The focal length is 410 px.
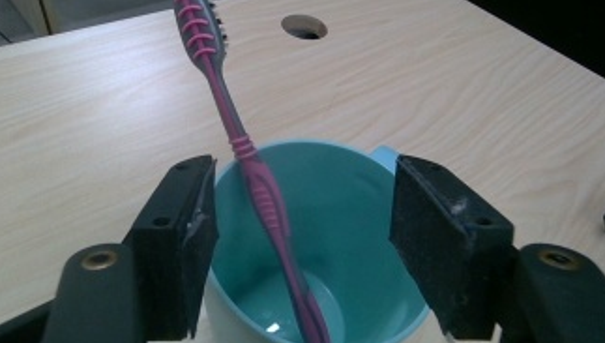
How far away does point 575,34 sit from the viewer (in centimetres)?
98.8

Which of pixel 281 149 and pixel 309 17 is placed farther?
pixel 309 17

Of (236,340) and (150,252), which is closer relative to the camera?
(150,252)

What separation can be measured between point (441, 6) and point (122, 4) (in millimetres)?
1430

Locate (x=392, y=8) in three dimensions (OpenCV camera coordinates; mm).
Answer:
(106, -195, 492)

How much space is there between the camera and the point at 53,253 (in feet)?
0.71

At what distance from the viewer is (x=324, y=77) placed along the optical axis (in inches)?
14.79

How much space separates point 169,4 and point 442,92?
1538mm

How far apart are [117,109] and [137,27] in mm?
118

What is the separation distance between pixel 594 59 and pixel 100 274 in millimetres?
1188

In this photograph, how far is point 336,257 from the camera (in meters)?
0.22

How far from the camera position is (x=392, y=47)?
0.43 meters

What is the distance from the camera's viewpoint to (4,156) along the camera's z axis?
251 mm

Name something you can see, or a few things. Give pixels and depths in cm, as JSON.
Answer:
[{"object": "toothbrush", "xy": [231, 115], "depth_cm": 14.1}, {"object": "mug", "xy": [354, 193], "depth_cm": 18.7}]

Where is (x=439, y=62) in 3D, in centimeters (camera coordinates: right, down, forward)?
(14.0, -11.2, 43.0)

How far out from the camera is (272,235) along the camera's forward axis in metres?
0.17

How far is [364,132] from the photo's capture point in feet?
1.11

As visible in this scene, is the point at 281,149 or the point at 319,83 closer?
the point at 281,149
